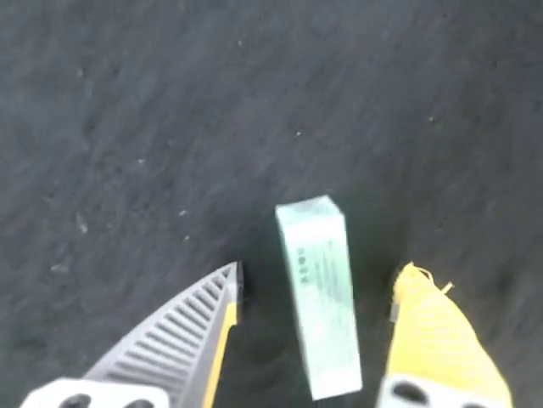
Query: The eraser at 321,297 is how far from the worktop at 127,102? Use metres. Tell me briefly.
Result: About 0.078m.
Query: Give the 3D distance separating pixel 123,112 and pixel 249,371. Use metres. Tell me briefly.
Result: Just about 0.095m.
Query: How far from pixel 321,348 is pixel 359,233? Use metres. Tell me briefly.
Result: Approximately 0.038m.
Query: Quick one: depth of the worktop at 127,102? Use metres. Tell me briefly.
Result: Roughly 0.105m.
Query: What distance is there between pixel 82,300 and pixel 241,238? Use metres. Tell me briefly.
Result: 0.053m
Query: Distance of pixel 249,371 from the lens? Use metres. Answer in a sentence.
Result: I'd say 0.136m.
Query: What's the camera's distance to pixel 241,238? Use metres. Tell me briefly.
Result: Roughly 0.121m.
